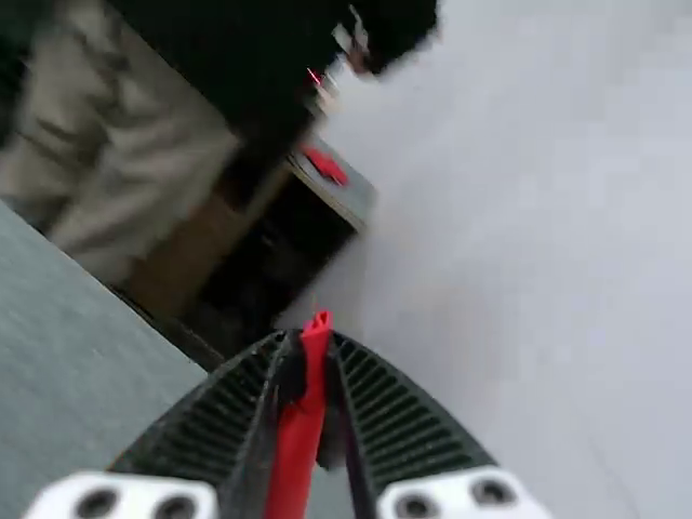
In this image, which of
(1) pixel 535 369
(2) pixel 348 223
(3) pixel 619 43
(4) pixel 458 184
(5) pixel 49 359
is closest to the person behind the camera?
(5) pixel 49 359

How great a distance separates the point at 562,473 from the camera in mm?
694

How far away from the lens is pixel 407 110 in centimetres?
173.4

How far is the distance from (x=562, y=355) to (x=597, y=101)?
0.54 m

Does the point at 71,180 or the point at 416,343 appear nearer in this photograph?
the point at 71,180

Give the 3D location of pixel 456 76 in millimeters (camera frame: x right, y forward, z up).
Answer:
(371, 1562, 564)

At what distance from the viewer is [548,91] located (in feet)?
3.77

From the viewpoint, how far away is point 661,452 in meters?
0.61

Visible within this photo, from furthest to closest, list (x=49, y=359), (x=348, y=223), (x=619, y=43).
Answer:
(x=348, y=223)
(x=619, y=43)
(x=49, y=359)

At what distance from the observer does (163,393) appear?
53.0 cm

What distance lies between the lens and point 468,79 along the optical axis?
1.49 meters

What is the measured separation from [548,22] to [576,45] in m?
0.20

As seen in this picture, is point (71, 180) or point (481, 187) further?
point (481, 187)

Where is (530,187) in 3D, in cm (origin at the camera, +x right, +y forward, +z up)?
(40.3, 104.1, 14.0)

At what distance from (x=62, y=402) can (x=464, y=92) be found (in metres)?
1.35

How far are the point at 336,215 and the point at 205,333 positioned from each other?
600mm

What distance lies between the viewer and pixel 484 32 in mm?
1549

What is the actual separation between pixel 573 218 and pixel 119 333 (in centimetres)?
77.6

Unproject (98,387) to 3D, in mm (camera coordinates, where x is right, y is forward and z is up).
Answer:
(-238, 487, -132)

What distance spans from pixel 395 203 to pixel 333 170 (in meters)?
0.24

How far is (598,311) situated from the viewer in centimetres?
77.2

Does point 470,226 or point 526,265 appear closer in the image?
point 526,265

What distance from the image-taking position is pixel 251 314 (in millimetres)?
1876
